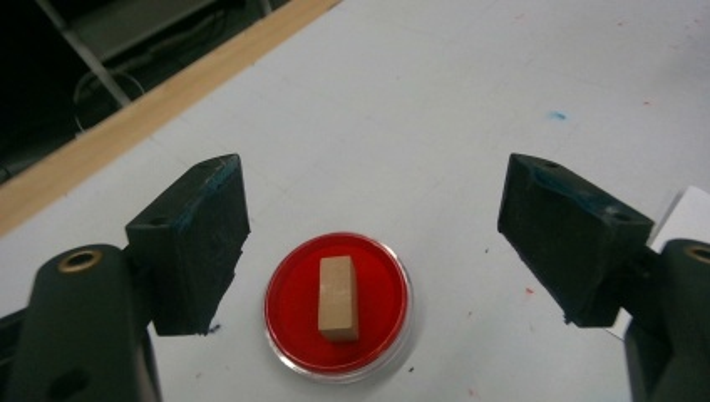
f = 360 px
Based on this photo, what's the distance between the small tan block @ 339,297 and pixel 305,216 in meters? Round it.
0.09
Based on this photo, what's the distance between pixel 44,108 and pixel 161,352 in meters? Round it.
1.46
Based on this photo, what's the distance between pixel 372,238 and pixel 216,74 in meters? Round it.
0.27
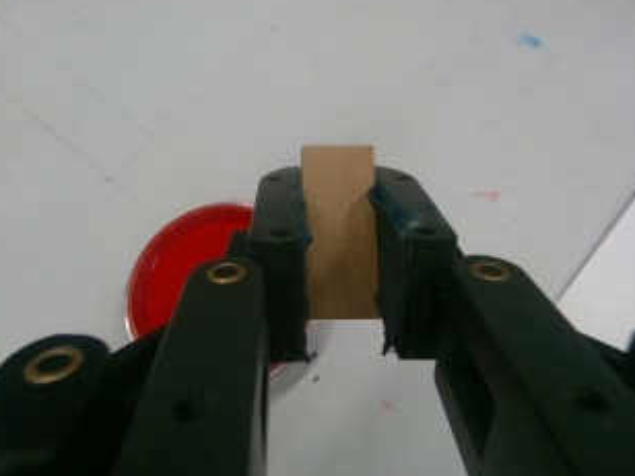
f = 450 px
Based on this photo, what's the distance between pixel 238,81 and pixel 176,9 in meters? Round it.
0.07
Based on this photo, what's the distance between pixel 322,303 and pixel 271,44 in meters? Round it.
0.19
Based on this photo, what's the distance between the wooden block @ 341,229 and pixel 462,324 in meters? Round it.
0.04
